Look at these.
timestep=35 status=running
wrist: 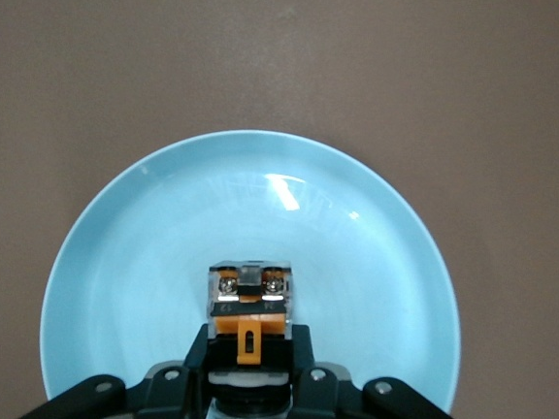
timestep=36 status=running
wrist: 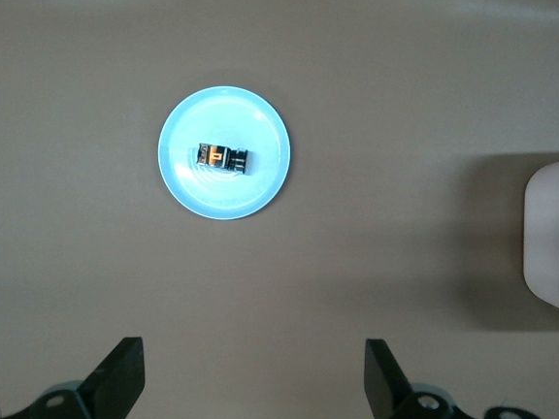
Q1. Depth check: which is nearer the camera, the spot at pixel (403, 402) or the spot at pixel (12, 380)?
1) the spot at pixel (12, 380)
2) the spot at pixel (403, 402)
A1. 2

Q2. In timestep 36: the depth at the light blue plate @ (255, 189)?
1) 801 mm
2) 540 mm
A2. 2

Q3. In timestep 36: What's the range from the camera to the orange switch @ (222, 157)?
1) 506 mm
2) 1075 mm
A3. 1

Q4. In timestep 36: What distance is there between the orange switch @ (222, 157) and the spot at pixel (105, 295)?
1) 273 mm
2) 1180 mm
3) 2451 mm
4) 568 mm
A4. 1

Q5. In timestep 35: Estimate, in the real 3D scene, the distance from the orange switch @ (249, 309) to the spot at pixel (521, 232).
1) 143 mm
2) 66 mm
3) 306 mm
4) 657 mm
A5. 1

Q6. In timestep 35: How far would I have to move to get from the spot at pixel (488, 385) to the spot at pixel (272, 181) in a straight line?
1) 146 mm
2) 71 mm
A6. 1

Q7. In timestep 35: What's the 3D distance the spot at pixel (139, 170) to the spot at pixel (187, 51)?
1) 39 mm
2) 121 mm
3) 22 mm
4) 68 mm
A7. 4

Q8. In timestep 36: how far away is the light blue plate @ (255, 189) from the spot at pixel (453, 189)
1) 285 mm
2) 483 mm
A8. 1

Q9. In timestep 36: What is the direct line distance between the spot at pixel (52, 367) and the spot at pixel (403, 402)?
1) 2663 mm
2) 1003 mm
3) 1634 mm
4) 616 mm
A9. 4

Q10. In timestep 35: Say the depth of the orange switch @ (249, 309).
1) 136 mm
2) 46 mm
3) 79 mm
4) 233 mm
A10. 1

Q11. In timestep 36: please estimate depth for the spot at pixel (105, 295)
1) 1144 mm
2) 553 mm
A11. 2

